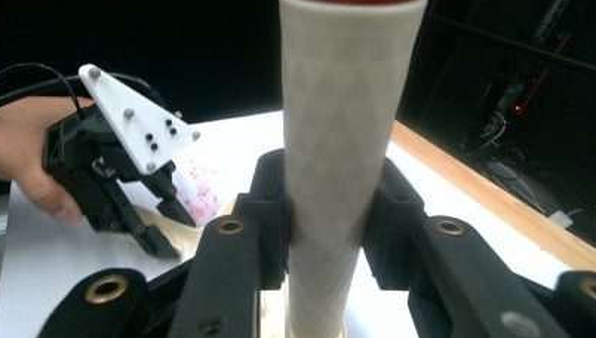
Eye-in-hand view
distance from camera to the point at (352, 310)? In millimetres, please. 276
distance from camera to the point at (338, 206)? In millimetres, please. 79
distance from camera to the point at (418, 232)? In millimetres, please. 74
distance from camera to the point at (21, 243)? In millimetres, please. 285
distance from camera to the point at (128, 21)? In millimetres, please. 679
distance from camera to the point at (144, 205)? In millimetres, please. 344
